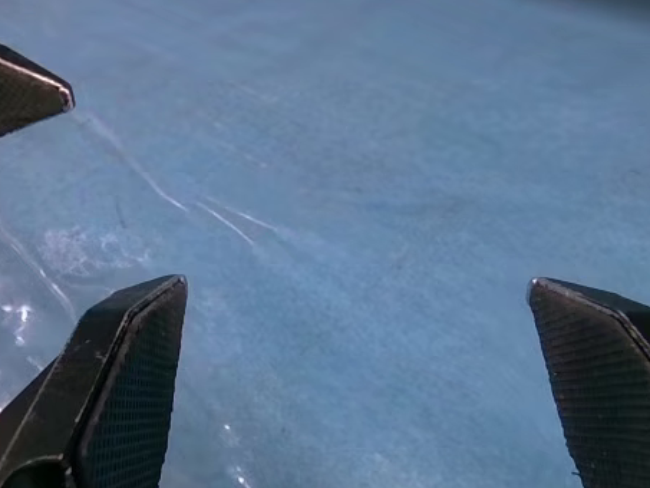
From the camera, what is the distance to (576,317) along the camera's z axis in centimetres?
9.2

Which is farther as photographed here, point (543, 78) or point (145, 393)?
point (543, 78)

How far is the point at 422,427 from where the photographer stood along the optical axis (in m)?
0.172

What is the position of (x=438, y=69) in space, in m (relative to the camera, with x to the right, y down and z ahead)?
(0.064, -0.099, 0.325)

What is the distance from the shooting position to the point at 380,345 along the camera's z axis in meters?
0.193

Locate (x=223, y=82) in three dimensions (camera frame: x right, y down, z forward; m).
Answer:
(-0.058, -0.092, 0.322)

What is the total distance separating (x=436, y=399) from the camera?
0.178 meters

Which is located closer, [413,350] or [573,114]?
[413,350]

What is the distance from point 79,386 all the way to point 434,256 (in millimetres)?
172

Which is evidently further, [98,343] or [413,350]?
[413,350]

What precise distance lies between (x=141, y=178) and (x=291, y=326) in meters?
0.114

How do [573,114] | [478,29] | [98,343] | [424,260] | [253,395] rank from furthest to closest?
[478,29] → [573,114] → [424,260] → [253,395] → [98,343]

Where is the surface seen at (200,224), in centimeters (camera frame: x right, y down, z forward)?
(-5.3, -0.8, 23.8)

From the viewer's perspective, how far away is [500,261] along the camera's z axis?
21.9 centimetres

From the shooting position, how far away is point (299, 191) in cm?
25.3

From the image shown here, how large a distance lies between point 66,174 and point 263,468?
17.5 cm

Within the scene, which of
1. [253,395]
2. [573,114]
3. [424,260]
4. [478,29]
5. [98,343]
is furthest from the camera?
[478,29]

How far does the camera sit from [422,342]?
194 mm

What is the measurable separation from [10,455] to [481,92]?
0.292 metres

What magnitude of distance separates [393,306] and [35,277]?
0.446 feet

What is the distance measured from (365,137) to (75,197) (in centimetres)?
13.9

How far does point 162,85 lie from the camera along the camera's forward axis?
323mm

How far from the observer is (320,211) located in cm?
24.3
